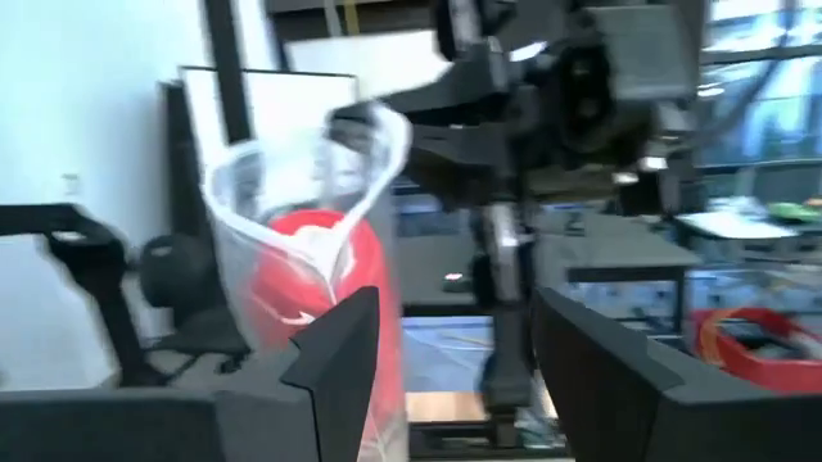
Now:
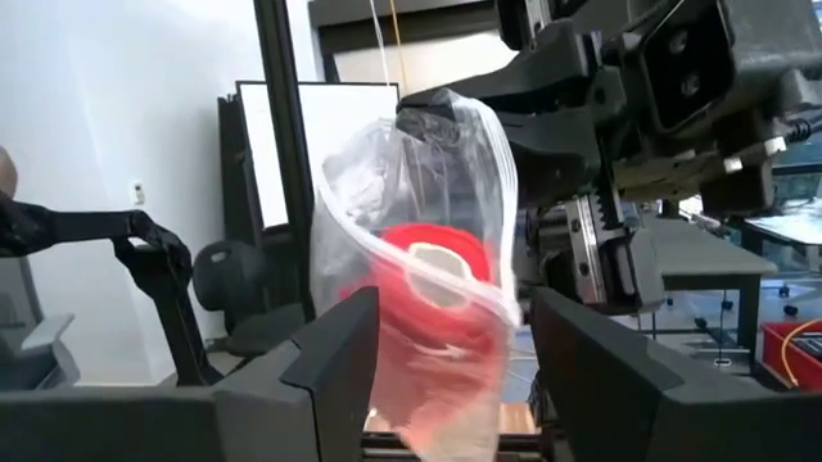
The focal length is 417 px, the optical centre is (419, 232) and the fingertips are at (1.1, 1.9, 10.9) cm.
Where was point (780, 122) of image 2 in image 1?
[653, 144]
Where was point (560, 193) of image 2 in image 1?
[481, 199]
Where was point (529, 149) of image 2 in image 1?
[450, 160]
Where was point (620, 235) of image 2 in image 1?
[533, 239]
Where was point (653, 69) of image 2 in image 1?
[564, 90]
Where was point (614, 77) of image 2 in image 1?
[529, 95]
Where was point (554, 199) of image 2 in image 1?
[476, 204]
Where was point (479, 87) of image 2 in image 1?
[410, 100]
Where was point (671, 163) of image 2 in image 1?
[580, 173]
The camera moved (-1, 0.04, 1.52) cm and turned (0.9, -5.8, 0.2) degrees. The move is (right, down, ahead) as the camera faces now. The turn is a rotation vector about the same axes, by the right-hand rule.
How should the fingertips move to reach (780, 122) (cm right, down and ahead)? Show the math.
In image 1: (653, 144)
Lens distortion: small
With the camera's turn undone = (653, 144) rotated by (-0.9, 5.8, -0.2) degrees = (711, 144)
Disparity in x = 711 - 780 = -69 px
Pixels from centre = 711 - 419 = 292 px
Depth = (focal length * move right - pixels from centre * move ahead) / disparity = (417 * (-1) - 292 * 1.52) / (-69) = (-417 - 443.84) / (-69) = -860.84 / (-69) = 12.5 cm
Right of the camera = (x - centre x) * depth / focal length = (780 - 419) * 12.5 / 417 = 10.8 cm
Down from the camera = (y - centre y) * depth / focal length = (122 - 232) * 12.5 / 417 = -3.3 cm
From the fingertips = (right, down, depth) - fingertips = (10.8, -3.3, 12.5) - (1.1, 1.9, 10.9) = (9.7, -5.2, 1.6) cm
Between the fingers? no
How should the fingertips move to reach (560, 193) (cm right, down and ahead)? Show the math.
In image 1: (481, 199)
Lens distortion: small
With the camera's turn undone = (481, 199) rotated by (-0.9, 5.8, -0.2) degrees = (525, 205)
Disparity in x = 525 - 560 = -35 px
Pixels from centre = 525 - 419 = 106 px
Depth = (focal length * move right - pixels from centre * move ahead) / disparity = (417 * (-1) - 106 * 1.52) / (-35) = (-417 - 161.12) / (-35) = -578.12 / (-35) = 16.5 cm
Right of the camera = (x - centre x) * depth / focal length = (560 - 419) * 16.5 / 417 = 5.6 cm
Down from the camera = (y - centre y) * depth / focal length = (193 - 232) * 16.5 / 417 = -1.5 cm
From the fingertips = (right, down, depth) - fingertips = (5.6, -1.5, 16.5) - (1.1, 1.9, 10.9) = (4.5, -3.4, 5.6) cm
Between the fingers? no
